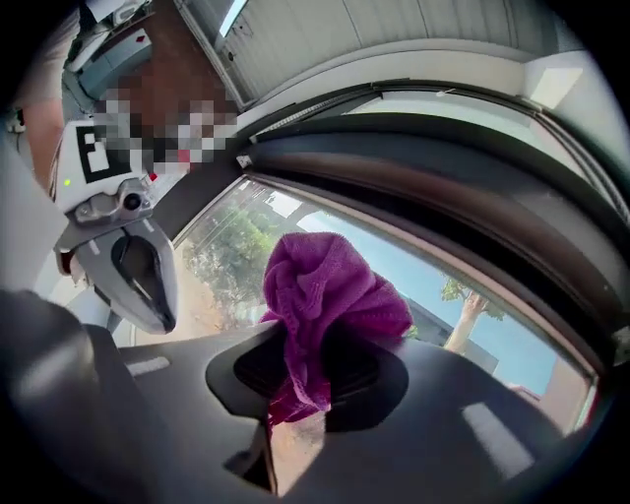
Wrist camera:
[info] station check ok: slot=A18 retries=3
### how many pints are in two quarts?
four pints

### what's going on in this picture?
a dark gripper is holding a bunched-up purple cloth in front of a window, with another gripper-like device with a black and white marker off to the left.

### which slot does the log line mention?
A18

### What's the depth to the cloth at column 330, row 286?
Approximately 8.2 cm.

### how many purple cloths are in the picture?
just one

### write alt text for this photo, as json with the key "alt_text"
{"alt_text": "fisheye view of a purple cloth held in a dark gripper in front of a window"}

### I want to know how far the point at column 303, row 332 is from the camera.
Maybe 8.2 cm.

